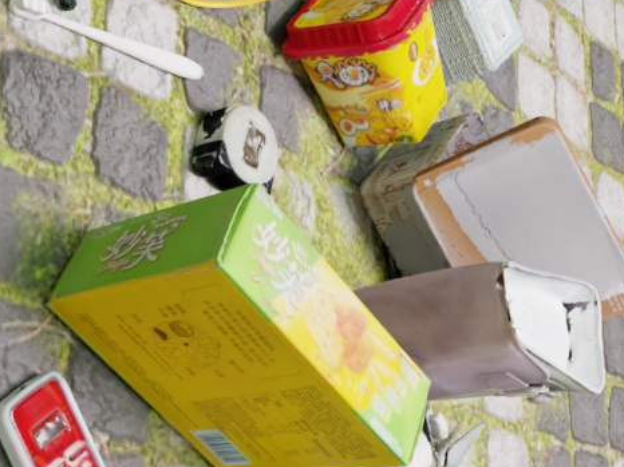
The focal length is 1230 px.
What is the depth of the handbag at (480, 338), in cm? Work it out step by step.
Edges: (366, 307), (598, 296)
True span across the line of sight ≈ 17.8 cm
Apparent span = √((598 - 366)² + (307 - 296)²) = 232 px
Depth = focal length × true span / apparent span = 1230 × 17.8 / 232 = 94.4 cm
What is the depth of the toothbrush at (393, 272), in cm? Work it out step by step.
Edges: (388, 248), (438, 447)
True span across the line of sight ≈ 17.9 cm
Apparent span = √((438 - 388)² + (447 - 248)²) = 205 px
Depth = focal length × true span / apparent span = 1230 × 17.9 / 205 = 107.4 cm
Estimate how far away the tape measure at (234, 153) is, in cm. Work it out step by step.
Edges: (190, 150), (279, 150)
True span across the line of sight ≈ 6.8 cm
Apparent span = 279 - 190 = 89 px
Depth = focal length × true span / apparent span = 1230 × 6.8 / 89 = 94.0 cm
